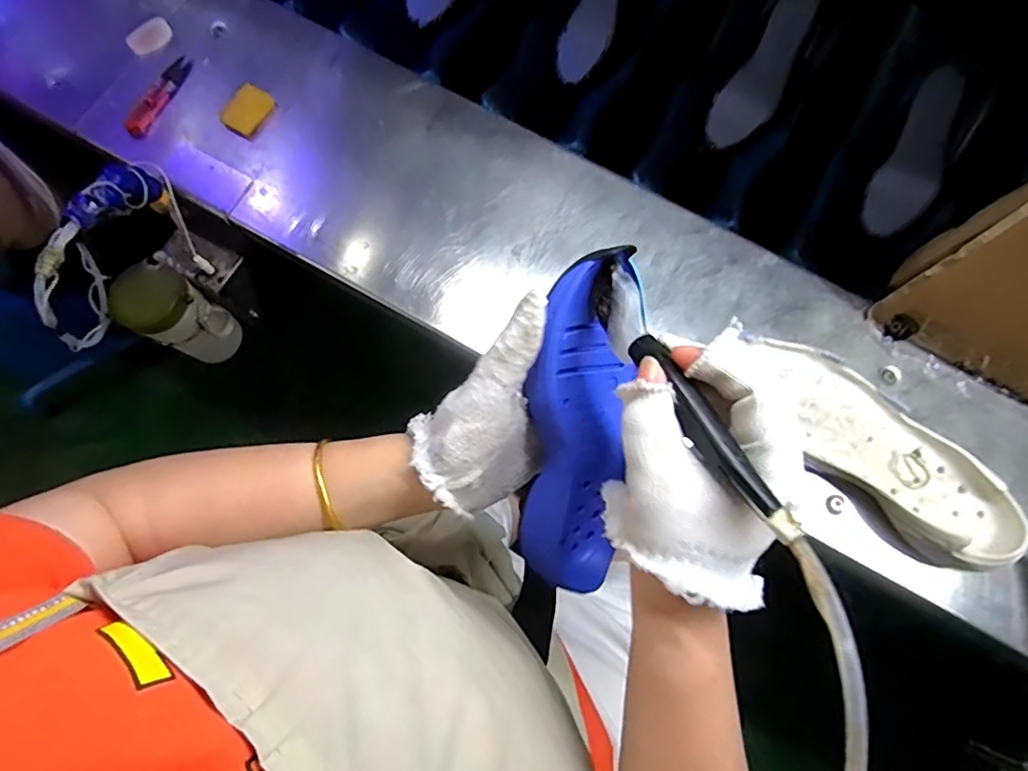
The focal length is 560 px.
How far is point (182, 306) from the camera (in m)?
0.604
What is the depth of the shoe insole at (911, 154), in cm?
60.1
